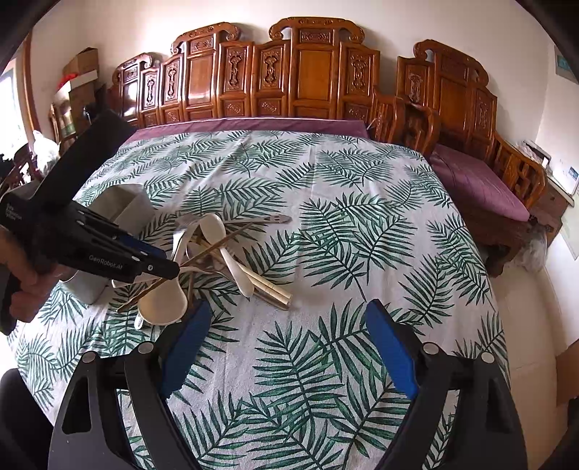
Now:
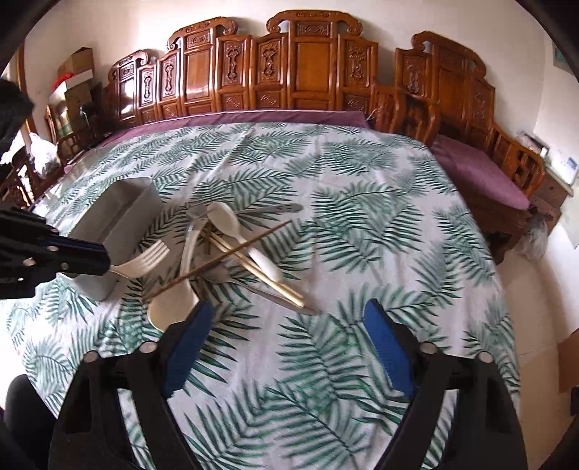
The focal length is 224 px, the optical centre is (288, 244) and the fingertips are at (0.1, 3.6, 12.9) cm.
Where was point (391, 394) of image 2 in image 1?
[368, 415]
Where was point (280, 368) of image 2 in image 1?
[256, 382]
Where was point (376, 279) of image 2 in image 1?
[361, 295]
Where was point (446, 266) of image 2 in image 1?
[437, 282]
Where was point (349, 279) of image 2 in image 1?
[333, 295]
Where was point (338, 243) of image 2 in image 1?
[324, 257]
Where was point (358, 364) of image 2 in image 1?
[335, 383]
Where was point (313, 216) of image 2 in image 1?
[300, 228]
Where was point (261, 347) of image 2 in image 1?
[238, 360]
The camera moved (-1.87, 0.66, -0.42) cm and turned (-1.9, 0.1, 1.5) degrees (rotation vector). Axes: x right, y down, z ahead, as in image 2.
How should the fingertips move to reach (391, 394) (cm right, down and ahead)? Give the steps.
Match in image 1: (368, 415)
Lens distortion: too large to triangulate
Estimated depth: about 15.2 cm
Right of the camera: about 9.4 cm
Down from the camera: about 13.7 cm
From the fingertips = (right, down, depth) - fingertips = (9.4, 13.7, 15.2) - (0.1, 3.6, 12.9) = (9.3, 10.1, 2.3) cm
Between the fingers? no
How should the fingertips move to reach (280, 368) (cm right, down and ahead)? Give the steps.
Match in image 1: (256, 382)
Lens distortion: too large to triangulate
Estimated depth: about 17.7 cm
Right of the camera: about -0.6 cm
Down from the camera: about 11.1 cm
From the fingertips = (right, down, depth) - fingertips = (-0.6, 11.1, 17.7) - (0.1, 3.6, 12.9) = (-0.7, 7.5, 4.8) cm
Between the fingers? no
